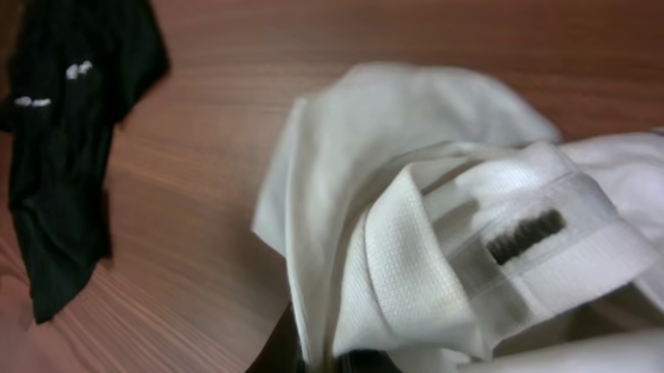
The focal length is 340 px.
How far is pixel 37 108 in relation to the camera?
52.4 centimetres

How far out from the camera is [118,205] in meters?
0.414

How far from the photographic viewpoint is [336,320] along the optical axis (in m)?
0.074

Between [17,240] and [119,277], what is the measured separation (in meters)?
0.282

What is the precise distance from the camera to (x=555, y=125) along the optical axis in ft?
0.694

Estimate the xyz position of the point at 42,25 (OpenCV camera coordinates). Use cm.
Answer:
(-46.2, -25.9, 53.8)

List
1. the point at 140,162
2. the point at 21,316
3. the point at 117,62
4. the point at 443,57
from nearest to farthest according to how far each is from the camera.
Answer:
the point at 443,57, the point at 140,162, the point at 117,62, the point at 21,316

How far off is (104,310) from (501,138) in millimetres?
465

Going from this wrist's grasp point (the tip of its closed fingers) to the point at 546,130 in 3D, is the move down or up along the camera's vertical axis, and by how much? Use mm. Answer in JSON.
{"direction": "up", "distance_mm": 70}

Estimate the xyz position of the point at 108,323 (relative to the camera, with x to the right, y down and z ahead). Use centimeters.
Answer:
(-26.2, 16.5, 39.6)

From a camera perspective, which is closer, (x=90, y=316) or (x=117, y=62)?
(x=90, y=316)

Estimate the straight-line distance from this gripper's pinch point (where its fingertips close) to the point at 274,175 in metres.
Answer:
0.223

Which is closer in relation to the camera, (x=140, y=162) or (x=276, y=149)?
(x=276, y=149)

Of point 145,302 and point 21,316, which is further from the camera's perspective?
point 21,316

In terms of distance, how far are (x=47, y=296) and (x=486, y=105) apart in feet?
1.895

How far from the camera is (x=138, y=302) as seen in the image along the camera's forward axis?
1.233ft

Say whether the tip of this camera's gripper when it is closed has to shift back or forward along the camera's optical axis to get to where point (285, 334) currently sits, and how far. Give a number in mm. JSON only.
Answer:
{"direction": "back", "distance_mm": 27}

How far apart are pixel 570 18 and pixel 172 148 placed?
37.7 cm

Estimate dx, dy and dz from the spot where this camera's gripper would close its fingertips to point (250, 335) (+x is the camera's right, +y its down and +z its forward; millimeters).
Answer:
(-70, 99, 205)

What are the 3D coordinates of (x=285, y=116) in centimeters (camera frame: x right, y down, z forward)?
(-4.0, -6.4, 31.1)

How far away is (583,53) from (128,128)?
468 millimetres

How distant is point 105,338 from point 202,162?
0.249 m

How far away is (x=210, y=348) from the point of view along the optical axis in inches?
12.59

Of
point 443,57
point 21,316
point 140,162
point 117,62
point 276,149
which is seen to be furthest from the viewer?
point 21,316

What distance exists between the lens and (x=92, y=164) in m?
0.441

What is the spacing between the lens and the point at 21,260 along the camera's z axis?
51.4 centimetres

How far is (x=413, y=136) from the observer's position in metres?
0.249
